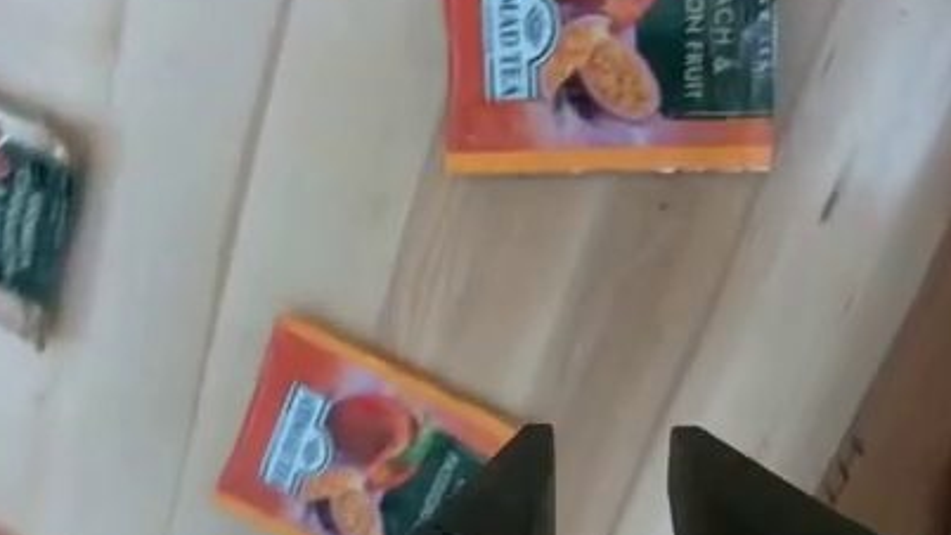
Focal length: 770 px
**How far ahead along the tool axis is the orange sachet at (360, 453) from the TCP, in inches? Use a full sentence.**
The approach-axis offset between the TCP and the orange sachet at (360, 453) is 3.4 inches.

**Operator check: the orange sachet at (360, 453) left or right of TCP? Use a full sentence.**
Measured against the claw, the orange sachet at (360, 453) lies left.

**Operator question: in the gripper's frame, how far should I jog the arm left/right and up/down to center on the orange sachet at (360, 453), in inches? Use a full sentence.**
The gripper should go 2.3 inches to the left and 2.0 inches down.

